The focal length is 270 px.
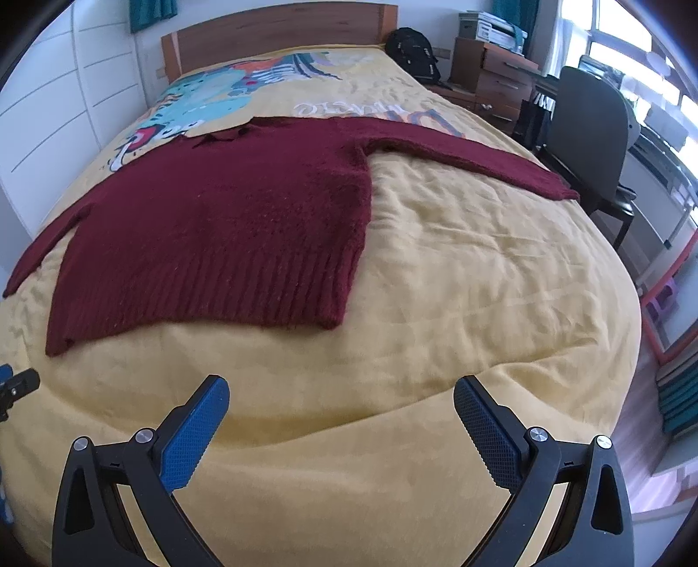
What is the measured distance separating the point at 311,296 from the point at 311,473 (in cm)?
13.6

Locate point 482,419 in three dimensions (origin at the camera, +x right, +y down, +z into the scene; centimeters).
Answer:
(5.0, 4.4, 8.1)

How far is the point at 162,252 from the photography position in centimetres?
25.2

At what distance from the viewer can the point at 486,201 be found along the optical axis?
1.025 feet

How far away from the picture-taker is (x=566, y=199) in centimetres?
35.6

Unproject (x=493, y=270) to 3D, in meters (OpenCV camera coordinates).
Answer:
(0.158, -0.029, 0.253)

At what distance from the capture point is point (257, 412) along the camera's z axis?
0.181m

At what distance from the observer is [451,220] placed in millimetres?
291

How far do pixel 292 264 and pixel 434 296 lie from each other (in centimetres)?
13.2

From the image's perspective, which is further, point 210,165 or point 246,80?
point 246,80

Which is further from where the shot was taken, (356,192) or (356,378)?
(356,192)

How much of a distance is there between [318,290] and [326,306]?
0.062 ft

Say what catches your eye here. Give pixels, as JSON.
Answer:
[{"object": "windows", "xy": [646, 87]}]

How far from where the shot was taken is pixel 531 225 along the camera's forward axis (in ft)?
0.966

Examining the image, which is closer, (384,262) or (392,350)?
(392,350)

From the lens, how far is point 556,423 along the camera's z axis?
15.9cm

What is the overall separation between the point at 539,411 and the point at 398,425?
4.92 inches

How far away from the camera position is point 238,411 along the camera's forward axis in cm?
18.1
